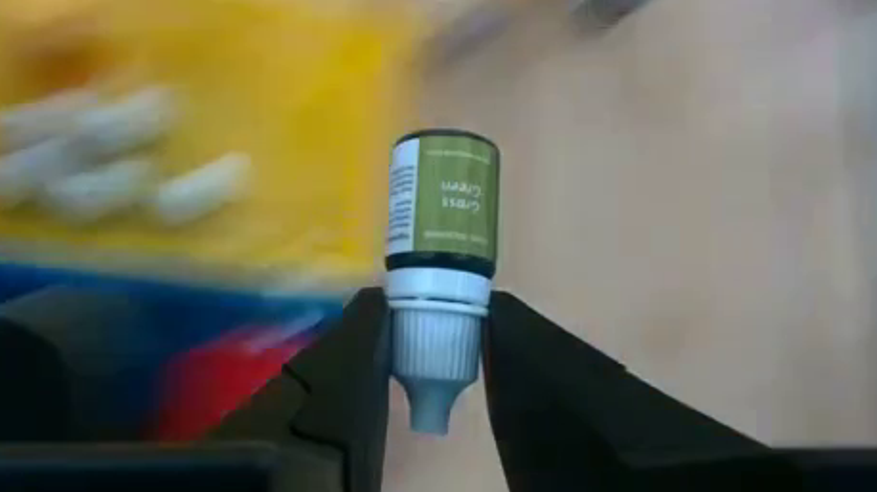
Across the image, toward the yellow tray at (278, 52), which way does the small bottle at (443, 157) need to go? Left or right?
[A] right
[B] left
[B]
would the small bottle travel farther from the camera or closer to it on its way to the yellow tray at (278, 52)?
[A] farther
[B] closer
[A]
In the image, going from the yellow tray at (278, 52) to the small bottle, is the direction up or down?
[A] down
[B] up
[A]
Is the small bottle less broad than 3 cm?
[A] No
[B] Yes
[B]
